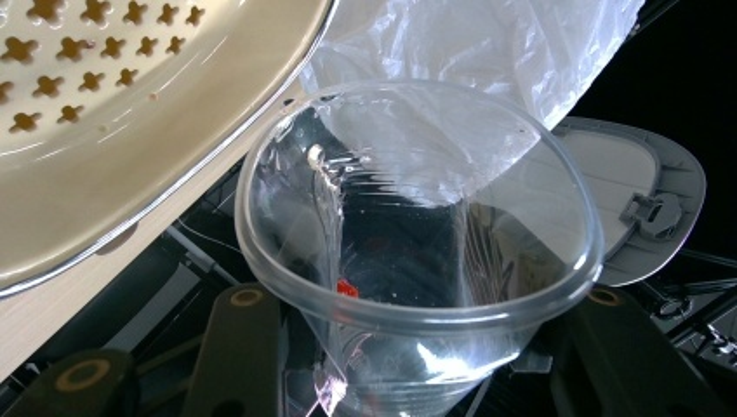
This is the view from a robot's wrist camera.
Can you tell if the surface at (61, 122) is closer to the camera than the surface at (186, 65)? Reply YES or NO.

YES

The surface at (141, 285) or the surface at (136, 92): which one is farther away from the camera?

surface at (141, 285)

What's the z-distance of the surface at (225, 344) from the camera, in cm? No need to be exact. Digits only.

6

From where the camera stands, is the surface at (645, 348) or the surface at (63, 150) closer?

surface at (645, 348)

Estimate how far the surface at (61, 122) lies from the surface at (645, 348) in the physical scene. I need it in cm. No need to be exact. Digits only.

26

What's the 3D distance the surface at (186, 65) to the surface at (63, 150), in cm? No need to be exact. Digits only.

9

